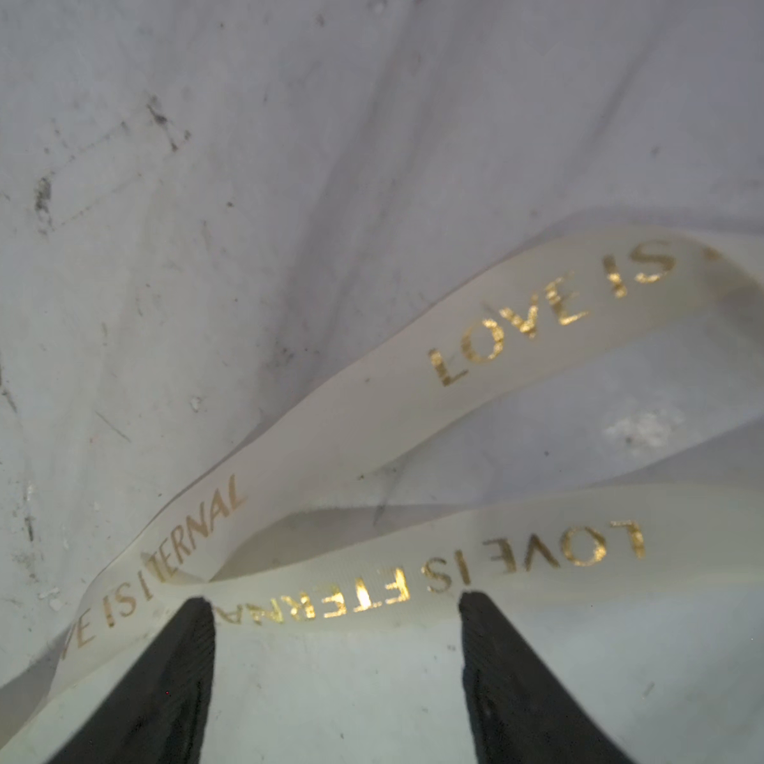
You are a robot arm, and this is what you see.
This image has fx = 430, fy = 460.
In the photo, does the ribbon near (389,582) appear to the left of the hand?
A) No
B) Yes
A) No
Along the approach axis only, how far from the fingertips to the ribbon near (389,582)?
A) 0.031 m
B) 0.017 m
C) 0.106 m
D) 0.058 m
B) 0.017 m
